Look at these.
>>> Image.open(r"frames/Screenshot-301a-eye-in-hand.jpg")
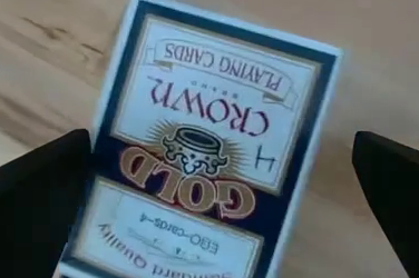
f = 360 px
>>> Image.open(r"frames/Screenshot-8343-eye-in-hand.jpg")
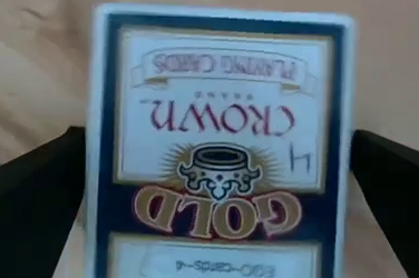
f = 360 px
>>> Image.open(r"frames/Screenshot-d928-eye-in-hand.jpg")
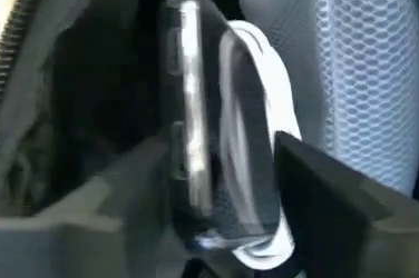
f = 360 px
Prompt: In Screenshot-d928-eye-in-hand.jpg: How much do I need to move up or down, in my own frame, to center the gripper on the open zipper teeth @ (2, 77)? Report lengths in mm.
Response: 26 up

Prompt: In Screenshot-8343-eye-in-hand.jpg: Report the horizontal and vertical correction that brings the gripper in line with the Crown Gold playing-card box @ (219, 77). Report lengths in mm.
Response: 4 to the left; 29 up

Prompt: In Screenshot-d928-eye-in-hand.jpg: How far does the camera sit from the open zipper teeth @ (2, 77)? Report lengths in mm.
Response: 91

